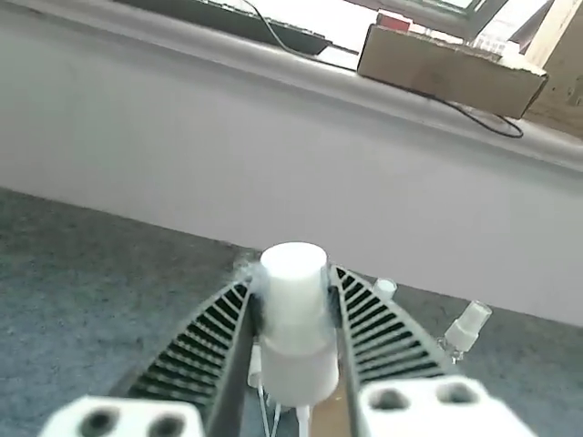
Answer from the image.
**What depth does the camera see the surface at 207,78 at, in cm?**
That's 45.6 cm.

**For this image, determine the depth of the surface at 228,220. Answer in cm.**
It's 54.3 cm away.

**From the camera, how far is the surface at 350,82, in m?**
It's about 0.371 m away.

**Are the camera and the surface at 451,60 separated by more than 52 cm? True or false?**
False.

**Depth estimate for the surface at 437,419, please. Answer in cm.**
Depth: 6.7 cm.

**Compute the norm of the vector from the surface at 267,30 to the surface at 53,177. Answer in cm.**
Around 33.7 cm, point to point.

